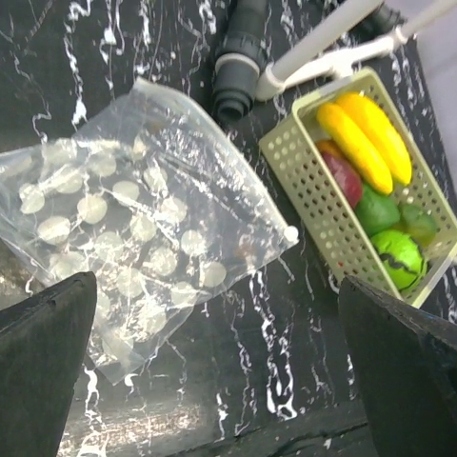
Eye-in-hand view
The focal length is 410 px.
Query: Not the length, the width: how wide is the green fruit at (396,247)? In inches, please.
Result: roughly 1.9 inches
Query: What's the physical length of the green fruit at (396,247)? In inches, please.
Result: roughly 2.9 inches
